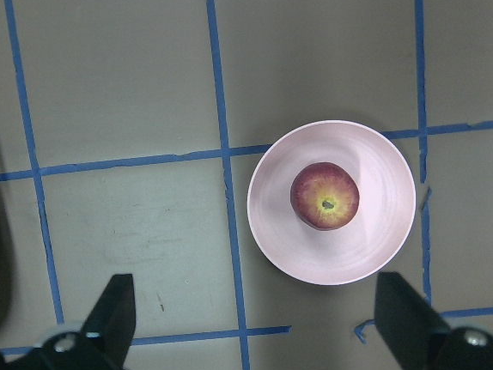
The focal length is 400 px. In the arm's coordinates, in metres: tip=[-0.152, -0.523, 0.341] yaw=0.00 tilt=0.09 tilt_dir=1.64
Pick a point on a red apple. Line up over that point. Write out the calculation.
Red apple: pixel (324, 190)
Spot straight below the gripper: (243, 185)
Gap right in the image ≈ 0.086 m
Gap up in the image ≈ 0.002 m
Image right, in the arm's axes = (cos(yaw), sin(yaw)) = (cos(0.00), sin(0.00)) = (1.000, 0.000)
Image up, in the arm's axes = (-sin(yaw), cos(yaw)) = (0.000, 1.000)
Move = gap right × image right + gap up × image up = 0.086 × (1.000, 0.000) + 0.002 × (0.000, 1.000) = (0.086, 0.002) m
New position = tip + move = (-0.152, -0.523) + (0.086, 0.002) = (-0.066, -0.521) m
Length of the move = √(0.086² + 0.002²) = 0.086 m
Lined up to begin with (within 0.02 m)? 0.086 ≥ 0.02, so no
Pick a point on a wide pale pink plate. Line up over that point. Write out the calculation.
Wide pale pink plate: pixel (341, 256)
Spot straight below the gripper: (243, 185)
Gap right in the image ≈ 0.122 m
Gap up in the image ≈ -0.090 m
Image right, in the arm's axes = (cos(yaw), sin(yaw)) = (cos(0.00), sin(0.00)) = (1.000, 0.000)
Image up, in the arm's axes = (-sin(yaw), cos(yaw)) = (0.000, 1.000)
Move = gap right × image right + gap up × image up = 0.122 × (1.000, 0.000) + (-0.090) × (0.000, 1.000) = (0.122, -0.090) m
New position = tip + move = (-0.152, -0.523) + (0.122, -0.090) = (-0.030, -0.613) m
Length of the move = √(0.122² + (-0.090)²) = 0.152 m
Lined up to begin with (within 0.02 m)? 0.152 ≥ 0.02, so no
